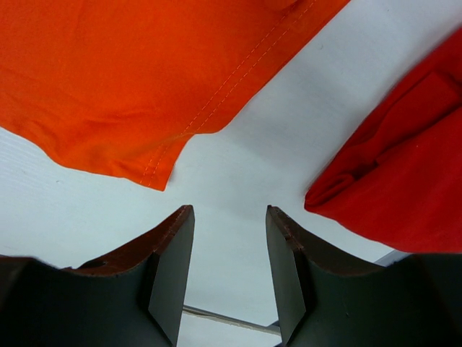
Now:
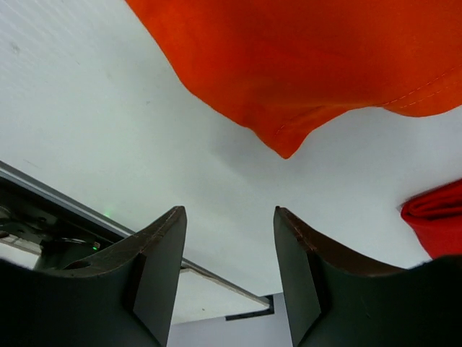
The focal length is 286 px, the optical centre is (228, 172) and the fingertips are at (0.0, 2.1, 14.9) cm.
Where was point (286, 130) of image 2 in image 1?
[151, 171]
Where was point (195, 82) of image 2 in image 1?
[64, 160]
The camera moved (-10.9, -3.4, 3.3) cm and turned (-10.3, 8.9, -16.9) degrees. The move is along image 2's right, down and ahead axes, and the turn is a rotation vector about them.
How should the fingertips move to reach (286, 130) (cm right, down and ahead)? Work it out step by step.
Match in image 1: (151, 171)
Lens distortion: small
With the camera's turn undone = (151, 171) rotated by (10.3, -8.9, 16.9) degrees = (111, 87)
Disparity in x = 111 − 286 = -175 px
Pixels from centre = 111 − 228 = -117 px
Depth = (focal length × move right − pixels from centre × move ahead) / disparity = (286 × (-10.9) − (-117) × 3.3) / (-175) = (-3117.4 − (-386.1)) / (-175) = -2731.3 / (-175) = 15.6 cm
Right of the camera = (x − centre x) × depth / focal length = (286 − 228) × 15.6 / 286 = 3.2 cm
Down from the camera = (y − centre y) × depth / focal length = (130 − 172) × 15.6 / 286 = -2.3 cm
From the fingertips = (right, down, depth) − fingertips = (3.2, -2.3, 15.6) − (0.0, 2.1, 14.9) = (3.2, -4.4, 0.7) cm
Between the fingers? no
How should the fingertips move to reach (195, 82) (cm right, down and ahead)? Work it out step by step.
Match in image 1: (64, 160)
Lens distortion: small
With the camera's turn undone = (64, 160) rotated by (10.3, -8.9, 16.9) degrees = (11, 41)
Disparity in x = 11 − 195 = -184 px
Pixels from centre = 11 − 228 = -217 px
Depth = (focal length × move right − pixels from centre × move ahead) / disparity = (286 × (-10.9) − (-217) × 3.3) / (-184) = (-3117.4 − (-716.1)) / (-184) = -2401.3 / (-184) = 13.1 cm
Right of the camera = (x − centre x) × depth / focal length = (195 − 228) × 13.1 / 286 = -1.5 cm
Down from the camera = (y − centre y) × depth / focal length = (82 − 172) × 13.1 / 286 = -4.1 cm
From the fingertips = (right, down, depth) − fingertips = (-1.5, -4.1, 13.1) − (0.0, 2.1, 14.9) = (-1.5, -6.2, -1.8) cm
Between the fingers? no
